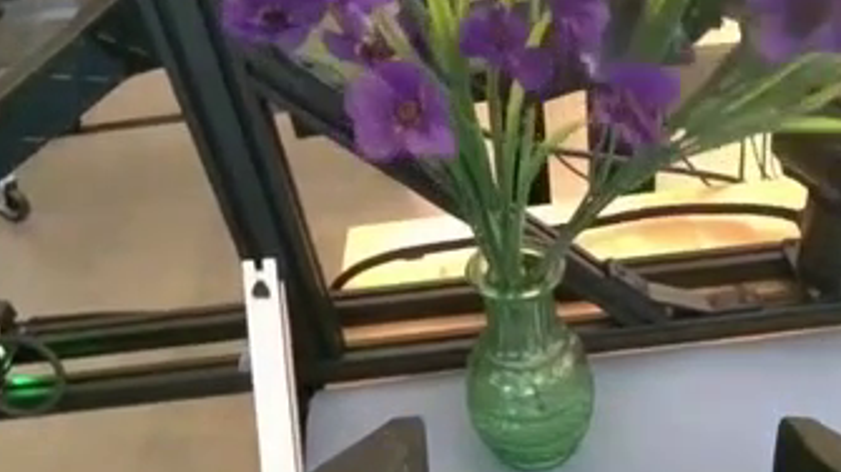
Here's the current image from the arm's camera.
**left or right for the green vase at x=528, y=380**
left

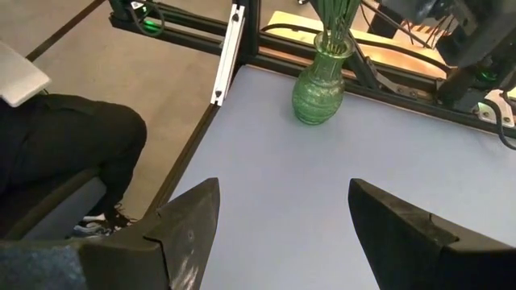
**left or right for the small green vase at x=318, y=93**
right

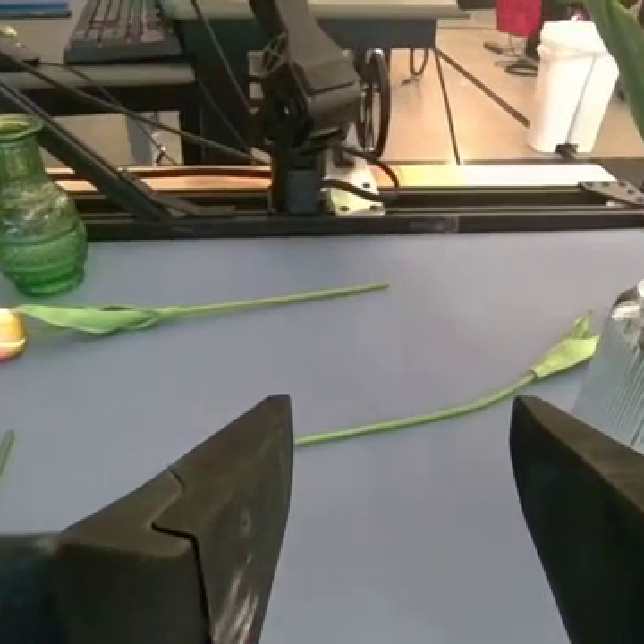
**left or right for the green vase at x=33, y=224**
left

